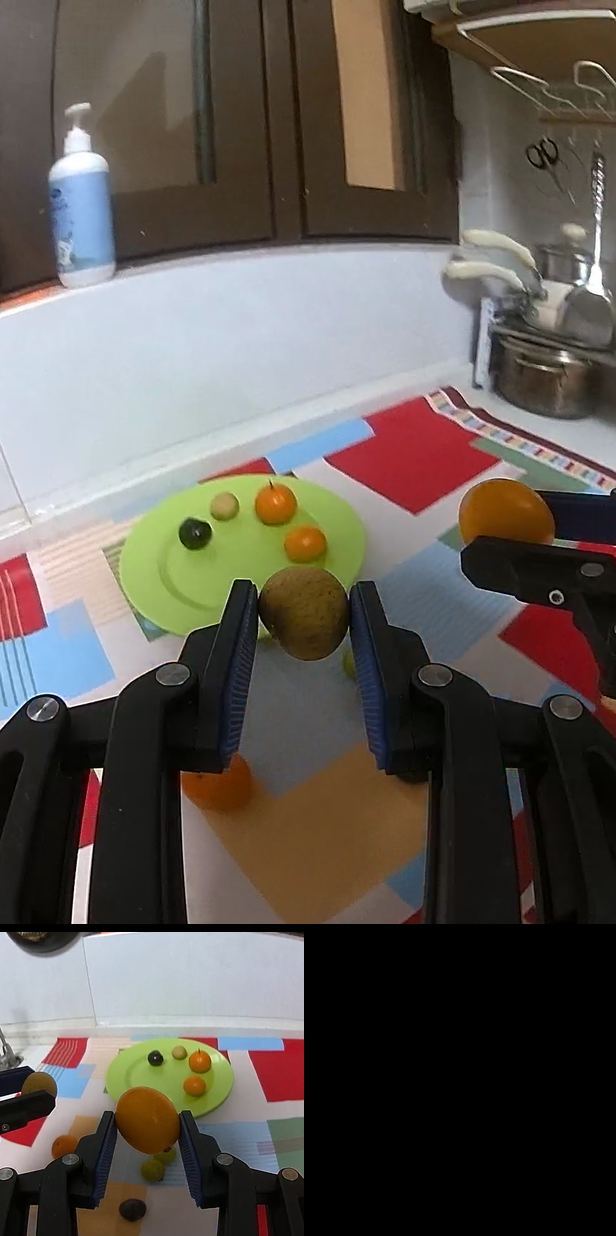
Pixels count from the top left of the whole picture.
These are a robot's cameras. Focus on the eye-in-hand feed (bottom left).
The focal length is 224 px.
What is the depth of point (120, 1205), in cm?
19.8
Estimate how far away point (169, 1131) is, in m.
0.104
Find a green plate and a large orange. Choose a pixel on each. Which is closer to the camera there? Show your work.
Green plate: pixel (133, 1076), depth ≈ 40.0 cm
Large orange: pixel (148, 1120), depth ≈ 10.3 cm
Comparison: 10.3 < 40.0
Closer to the camera: large orange
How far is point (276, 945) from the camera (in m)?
0.352
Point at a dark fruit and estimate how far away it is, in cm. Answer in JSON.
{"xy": [132, 1208], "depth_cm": 18.9}
